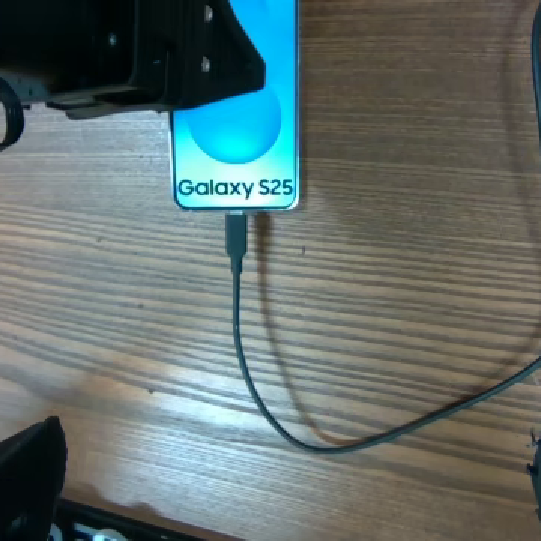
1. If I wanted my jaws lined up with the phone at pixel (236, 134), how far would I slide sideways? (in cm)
3.7 centimetres left.
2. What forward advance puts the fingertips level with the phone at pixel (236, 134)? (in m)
0.207 metres.
